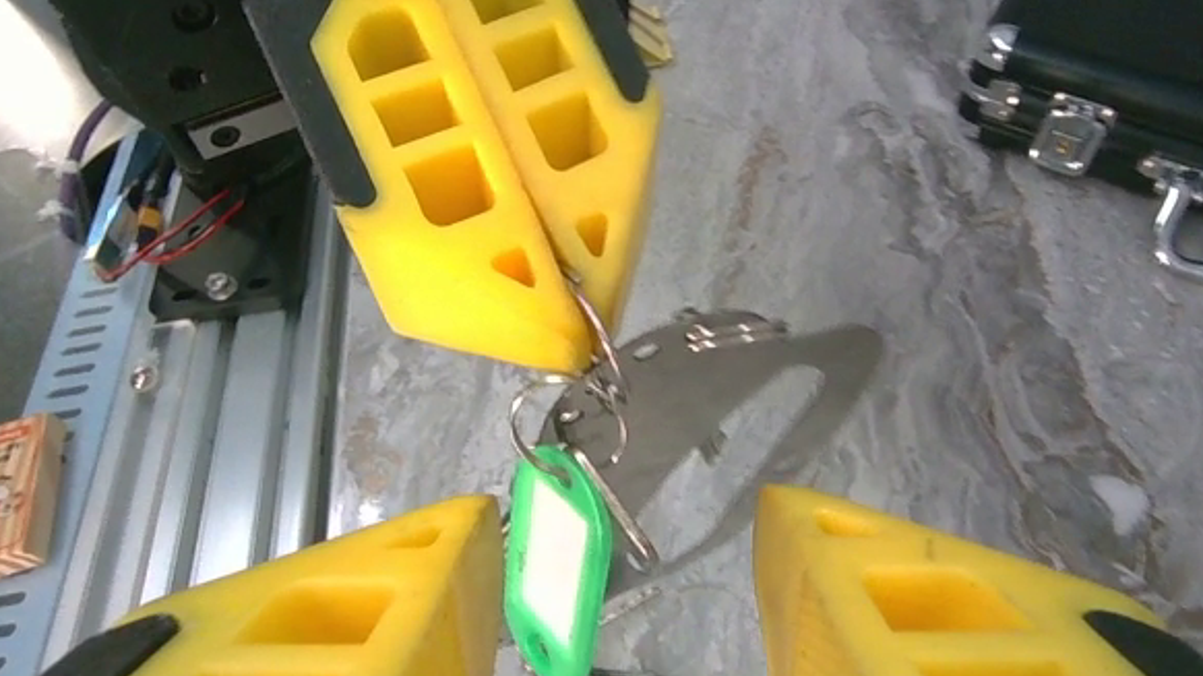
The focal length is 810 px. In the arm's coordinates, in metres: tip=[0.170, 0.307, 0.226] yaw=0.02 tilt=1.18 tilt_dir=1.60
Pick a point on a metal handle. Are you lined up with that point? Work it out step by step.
Metal handle: pixel (1185, 191)
Where the gripper would land if it went straight down: below the image
Gap right in the image: about 0.238 m
Gap up in the image: about 0.202 m
Image right, in the arm's axes = (cos(yaw), sin(yaw)) = (cos(0.02), sin(0.02)) = (1.000, 0.020)
Image up, in the arm's axes = (-sin(yaw), cos(yaw)) = (-0.020, 1.000)
Move = gap right * image right + gap up * image up = 0.238 * (1.000, 0.020) + 0.202 * (-0.020, 1.000) = (0.234, 0.207) m
Goal = tip + move = (0.170, 0.307) + (0.234, 0.207) = (0.404, 0.514) m
Distance to move = sqrt(0.234^2 + 0.207^2) = 0.312 m
Lined up (within 0.02 m)? 0.312 >= 0.02, so no
